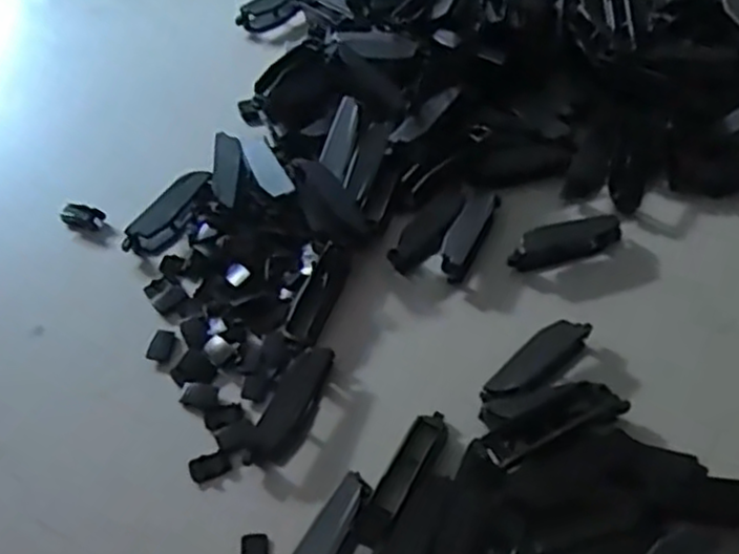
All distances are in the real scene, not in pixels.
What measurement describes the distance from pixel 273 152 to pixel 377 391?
0.188 m

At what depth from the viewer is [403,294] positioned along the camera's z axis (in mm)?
465

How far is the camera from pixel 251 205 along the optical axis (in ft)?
1.598

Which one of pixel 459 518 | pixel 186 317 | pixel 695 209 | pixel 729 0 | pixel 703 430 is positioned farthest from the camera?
pixel 729 0

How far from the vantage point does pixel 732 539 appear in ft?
1.185

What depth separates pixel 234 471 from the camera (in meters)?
0.392

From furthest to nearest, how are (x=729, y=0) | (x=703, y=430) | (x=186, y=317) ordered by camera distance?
1. (x=729, y=0)
2. (x=186, y=317)
3. (x=703, y=430)

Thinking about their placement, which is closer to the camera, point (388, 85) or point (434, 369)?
point (434, 369)

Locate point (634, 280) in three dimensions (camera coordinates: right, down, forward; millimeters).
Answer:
(160, 2, 467)

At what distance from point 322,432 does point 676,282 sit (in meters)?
0.231

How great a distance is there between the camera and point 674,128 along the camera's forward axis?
516mm

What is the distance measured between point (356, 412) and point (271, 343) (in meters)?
0.065

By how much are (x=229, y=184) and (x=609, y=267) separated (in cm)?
24.4

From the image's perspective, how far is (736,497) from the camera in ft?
1.217

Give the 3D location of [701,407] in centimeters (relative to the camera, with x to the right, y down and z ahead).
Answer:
(17.8, 7.0, 41.6)

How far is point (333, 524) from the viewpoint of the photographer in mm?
359

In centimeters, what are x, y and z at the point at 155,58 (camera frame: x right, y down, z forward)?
(-20.5, -21.0, 73.5)

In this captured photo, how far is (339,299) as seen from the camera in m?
0.457

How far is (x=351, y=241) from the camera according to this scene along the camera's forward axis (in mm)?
471

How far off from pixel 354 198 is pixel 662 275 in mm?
194

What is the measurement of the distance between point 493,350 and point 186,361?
0.173 m

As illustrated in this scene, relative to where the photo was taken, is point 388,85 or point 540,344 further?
point 388,85

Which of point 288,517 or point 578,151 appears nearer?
point 288,517
